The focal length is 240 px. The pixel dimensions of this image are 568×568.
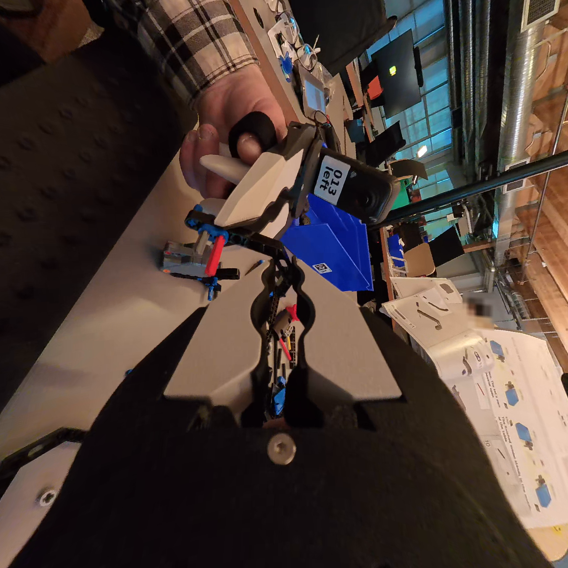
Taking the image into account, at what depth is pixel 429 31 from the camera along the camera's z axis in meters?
4.988

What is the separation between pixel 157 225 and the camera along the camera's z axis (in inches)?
9.62

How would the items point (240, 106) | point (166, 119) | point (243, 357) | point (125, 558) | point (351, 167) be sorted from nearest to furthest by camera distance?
point (125, 558), point (243, 357), point (240, 106), point (351, 167), point (166, 119)

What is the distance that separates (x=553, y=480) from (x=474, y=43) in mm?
7272

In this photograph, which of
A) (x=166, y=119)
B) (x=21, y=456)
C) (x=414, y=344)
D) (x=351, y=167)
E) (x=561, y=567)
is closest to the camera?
(x=21, y=456)

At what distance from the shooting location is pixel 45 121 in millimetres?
167

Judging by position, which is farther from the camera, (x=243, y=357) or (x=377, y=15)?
(x=377, y=15)

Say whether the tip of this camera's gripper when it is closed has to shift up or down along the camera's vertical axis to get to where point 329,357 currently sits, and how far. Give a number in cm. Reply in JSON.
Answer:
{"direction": "down", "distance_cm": 3.8}

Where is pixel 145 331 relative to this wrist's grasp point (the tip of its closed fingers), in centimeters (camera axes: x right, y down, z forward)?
(-12.4, 5.8, 6.1)

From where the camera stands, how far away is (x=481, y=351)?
377 millimetres

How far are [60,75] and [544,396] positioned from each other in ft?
2.577

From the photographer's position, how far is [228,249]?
0.328 metres

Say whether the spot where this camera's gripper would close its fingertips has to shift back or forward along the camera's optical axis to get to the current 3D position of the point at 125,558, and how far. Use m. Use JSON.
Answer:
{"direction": "back", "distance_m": 0.116}

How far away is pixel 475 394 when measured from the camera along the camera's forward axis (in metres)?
0.386

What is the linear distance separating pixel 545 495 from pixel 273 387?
0.435 m

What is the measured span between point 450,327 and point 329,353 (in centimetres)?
41.5

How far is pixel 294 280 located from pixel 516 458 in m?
0.497

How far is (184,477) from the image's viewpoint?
0.045 metres

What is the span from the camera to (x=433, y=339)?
0.369m

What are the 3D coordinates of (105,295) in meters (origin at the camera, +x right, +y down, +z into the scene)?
(-0.144, 0.009, 0.192)

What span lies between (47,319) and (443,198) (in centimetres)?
120.9

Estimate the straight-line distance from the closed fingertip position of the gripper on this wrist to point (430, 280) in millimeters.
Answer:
430

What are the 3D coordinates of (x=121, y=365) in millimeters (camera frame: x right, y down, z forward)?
(-131, 66, 192)

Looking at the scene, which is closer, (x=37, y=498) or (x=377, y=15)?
(x=37, y=498)

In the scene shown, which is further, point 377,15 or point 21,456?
point 377,15

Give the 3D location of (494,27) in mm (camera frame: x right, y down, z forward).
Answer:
(3613, -4406, 4096)

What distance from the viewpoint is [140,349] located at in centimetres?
20.7
